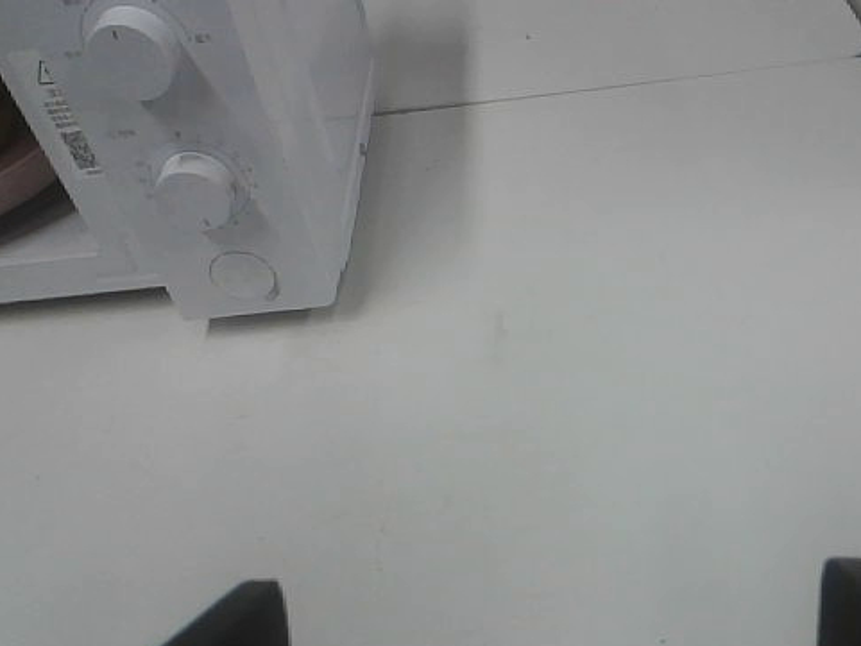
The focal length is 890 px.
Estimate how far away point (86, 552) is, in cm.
45.1
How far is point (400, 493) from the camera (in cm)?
45.7
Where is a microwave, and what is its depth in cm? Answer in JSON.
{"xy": [179, 144], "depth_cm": 44.8}
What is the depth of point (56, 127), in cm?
44.0
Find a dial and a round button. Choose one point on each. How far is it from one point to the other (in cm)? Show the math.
Dial: at (196, 187), depth ≈ 44.9 cm
Round button: at (133, 54), depth ≈ 39.9 cm
Offset across the image ≈ 4.7 cm
Depth offset = 44.9 - 39.9 = 5.0 cm
Total distance = √(offset across the image² + depth offset²) = √(4.7² + 5.0²) = 6.9 cm
